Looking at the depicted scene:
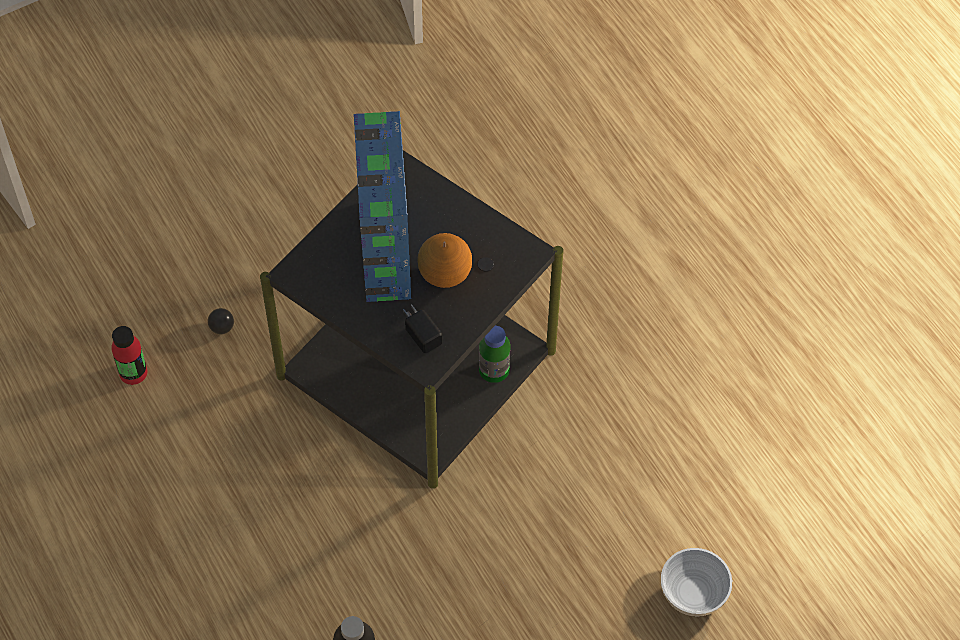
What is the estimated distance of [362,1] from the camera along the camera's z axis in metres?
3.319

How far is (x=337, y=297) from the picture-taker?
105.72 inches

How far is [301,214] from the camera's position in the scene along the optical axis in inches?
121.74

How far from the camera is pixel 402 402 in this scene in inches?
114.10

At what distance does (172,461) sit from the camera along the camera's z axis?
2864mm

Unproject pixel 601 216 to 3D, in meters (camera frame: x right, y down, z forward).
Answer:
(0.191, -0.163, 3.093)

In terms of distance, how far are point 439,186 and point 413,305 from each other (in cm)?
20.1

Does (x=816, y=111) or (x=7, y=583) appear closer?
(x=7, y=583)

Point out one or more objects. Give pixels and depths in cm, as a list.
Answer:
- plug (423,330): 262.3 cm
- bottle (128,356): 286.4 cm

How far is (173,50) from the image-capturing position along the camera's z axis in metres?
3.262

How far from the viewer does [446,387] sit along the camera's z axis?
2.912 meters

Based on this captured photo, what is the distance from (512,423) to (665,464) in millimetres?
233

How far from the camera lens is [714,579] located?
9.058 feet

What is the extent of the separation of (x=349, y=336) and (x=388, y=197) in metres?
0.233

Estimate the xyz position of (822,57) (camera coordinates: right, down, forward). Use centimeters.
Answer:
(56.9, -43.6, 326.2)

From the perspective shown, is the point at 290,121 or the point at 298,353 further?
the point at 290,121

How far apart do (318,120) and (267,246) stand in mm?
255
